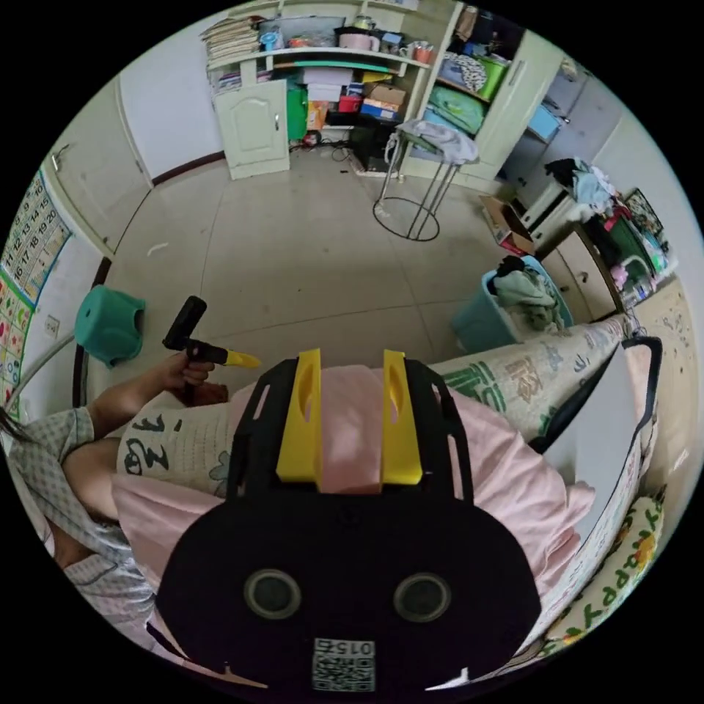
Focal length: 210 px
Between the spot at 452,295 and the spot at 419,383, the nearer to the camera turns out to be the spot at 419,383.
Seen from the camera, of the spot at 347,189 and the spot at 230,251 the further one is the spot at 347,189.
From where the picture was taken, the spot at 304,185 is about forty-one inches away.
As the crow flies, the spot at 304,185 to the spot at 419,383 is fifty-eight inches.
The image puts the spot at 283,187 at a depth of forty inches.
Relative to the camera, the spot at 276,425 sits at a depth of three inches.
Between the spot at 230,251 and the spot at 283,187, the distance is twenty-three inches.
